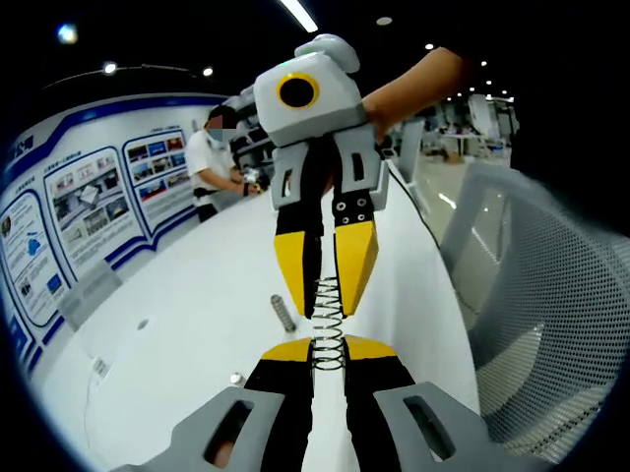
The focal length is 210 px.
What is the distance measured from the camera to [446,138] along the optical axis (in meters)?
4.219

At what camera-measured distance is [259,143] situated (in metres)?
2.132

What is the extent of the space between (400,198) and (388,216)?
0.148 meters

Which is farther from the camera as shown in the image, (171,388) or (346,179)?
(171,388)

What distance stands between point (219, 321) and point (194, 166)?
1343 millimetres

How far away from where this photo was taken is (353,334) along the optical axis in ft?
0.744

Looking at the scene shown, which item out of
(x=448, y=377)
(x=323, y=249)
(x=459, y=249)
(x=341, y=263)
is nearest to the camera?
(x=341, y=263)

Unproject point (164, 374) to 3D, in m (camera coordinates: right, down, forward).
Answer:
(-0.237, 0.203, 0.200)

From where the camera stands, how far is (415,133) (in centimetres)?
93.2

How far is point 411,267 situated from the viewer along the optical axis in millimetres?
306

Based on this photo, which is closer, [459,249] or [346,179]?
[346,179]

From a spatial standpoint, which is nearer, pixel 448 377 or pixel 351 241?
pixel 351 241

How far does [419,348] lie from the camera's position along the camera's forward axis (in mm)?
182

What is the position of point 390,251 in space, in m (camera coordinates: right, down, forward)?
(0.126, 0.019, 0.364)

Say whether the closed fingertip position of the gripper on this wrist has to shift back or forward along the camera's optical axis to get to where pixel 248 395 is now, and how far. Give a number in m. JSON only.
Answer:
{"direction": "back", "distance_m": 0.065}

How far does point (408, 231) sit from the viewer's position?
411 millimetres

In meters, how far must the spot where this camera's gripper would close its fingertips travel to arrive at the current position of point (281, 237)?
0.066

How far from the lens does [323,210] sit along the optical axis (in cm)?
67.1

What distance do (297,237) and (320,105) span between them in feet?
0.296

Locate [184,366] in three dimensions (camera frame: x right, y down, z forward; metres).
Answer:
(-0.200, 0.185, 0.217)

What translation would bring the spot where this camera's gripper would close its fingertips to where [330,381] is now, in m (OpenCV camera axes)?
(0.006, 0.085, 0.063)

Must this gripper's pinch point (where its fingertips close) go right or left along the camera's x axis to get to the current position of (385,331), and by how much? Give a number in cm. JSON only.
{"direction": "right", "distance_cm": 7.1}

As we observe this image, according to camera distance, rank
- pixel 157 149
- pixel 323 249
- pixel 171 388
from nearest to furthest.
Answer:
pixel 171 388 → pixel 323 249 → pixel 157 149

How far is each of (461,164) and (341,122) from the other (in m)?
5.142

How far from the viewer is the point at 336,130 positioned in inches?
5.54

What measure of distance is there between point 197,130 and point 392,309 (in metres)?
3.169

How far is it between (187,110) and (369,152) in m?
3.197
